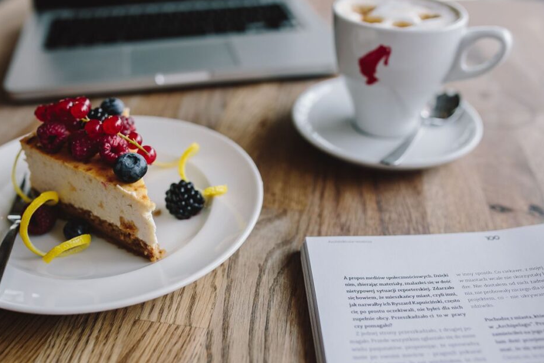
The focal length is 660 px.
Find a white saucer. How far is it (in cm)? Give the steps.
Position in the image: (368, 150)
Opposite edges: (292, 116), (471, 148)
Size in pixels = √((471 − 292)² + (148 − 116)²) = 182 px
True size ≈ 14.3 cm
Distance = focal length × true size ÷ size in pixels = 660 × 14.3 ÷ 182 = 51.9 cm
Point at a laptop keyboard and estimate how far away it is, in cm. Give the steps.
Position in the image: (164, 25)
Opposite edges: (46, 36), (291, 16)
Size in pixels = √((291 − 46)² + (36 − 16)²) = 246 px
True size ≈ 25.4 cm
Distance = focal length × true size ÷ size in pixels = 660 × 25.4 ÷ 246 = 68.1 cm
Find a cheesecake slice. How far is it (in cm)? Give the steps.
Position in the image: (96, 197)
Opposite edges: (20, 144), (164, 251)
Size in pixels = √((164 − 20)² + (251 − 144)²) = 179 px
True size ≈ 12.0 cm
Distance = focal length × true size ÷ size in pixels = 660 × 12.0 ÷ 179 = 44.2 cm
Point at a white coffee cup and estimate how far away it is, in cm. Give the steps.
Position in the image: (404, 59)
Opposite edges: (342, 75), (509, 33)
Size in pixels = √((509 − 342)² + (75 − 33)²) = 172 px
True size ≈ 12.7 cm
Distance = focal length × true size ÷ size in pixels = 660 × 12.7 ÷ 172 = 48.7 cm
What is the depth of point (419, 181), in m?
0.49
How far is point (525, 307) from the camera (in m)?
0.38
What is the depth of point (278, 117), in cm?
57.1
